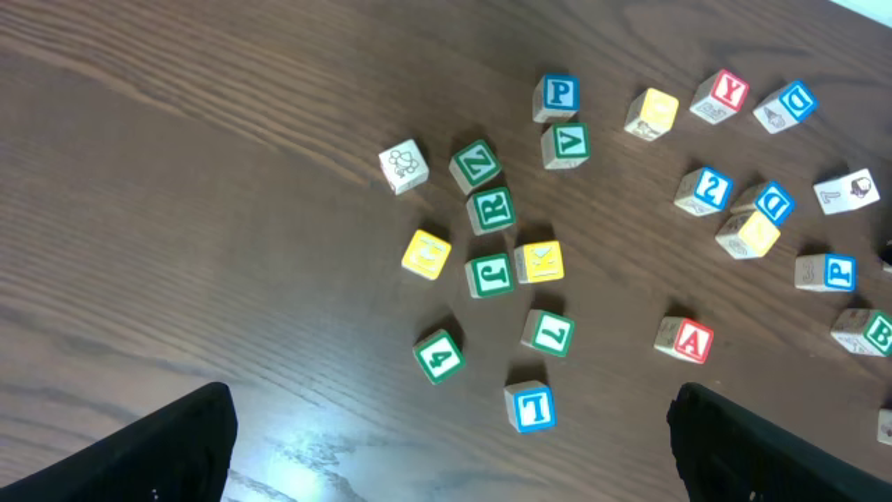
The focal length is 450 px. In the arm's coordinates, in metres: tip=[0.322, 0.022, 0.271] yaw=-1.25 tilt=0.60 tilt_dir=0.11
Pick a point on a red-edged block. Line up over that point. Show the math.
Red-edged block: pixel (683, 342)
Where the gripper would land: (400, 335)
Gap right in the picture ≈ 0.229 m
Gap up in the picture ≈ -0.005 m
Picture right, in the arm's axes = (cos(yaw), sin(yaw)) = (cos(-1.25), sin(-1.25)) = (0.315, -0.949)
Picture up, in the arm's axes = (-sin(yaw), cos(yaw)) = (0.949, 0.315)
Move = gap right × picture right + gap up × picture up = 0.229 × (0.315, -0.949) + (-0.005) × (0.949, 0.315) = (0.067, -0.219) m
Target = tip + move = (0.322, 0.022) + (0.067, -0.219) = (0.389, -0.197) m
Length of the move = √(0.067² + (-0.219)²) = 0.229 m
Lined up already (within 0.02 m)? 0.229 ≥ 0.02, so no
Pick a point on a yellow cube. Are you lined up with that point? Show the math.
Yellow cube: pixel (428, 250)
Where the gripper would land: (400, 335)
Gap right in the picture ≈ 0.020 m
Gap up in the picture ≈ 0.066 m
Picture right, in the arm's axes = (cos(yaw), sin(yaw)) = (cos(-1.25), sin(-1.25)) = (0.315, -0.949)
Picture up, in the arm's axes = (-sin(yaw), cos(yaw)) = (0.949, 0.315)
Move = gap right × picture right + gap up × picture up = 0.020 × (0.315, -0.949) + 0.066 × (0.949, 0.315) = (0.069, 0.002) m
Target = tip + move = (0.322, 0.022) + (0.069, 0.002) = (0.391, 0.024) m
Length of the move = √(0.069² + 0.002²) = 0.069 m
Lined up (within 0.02 m)? 0.069 ≥ 0.02, so no
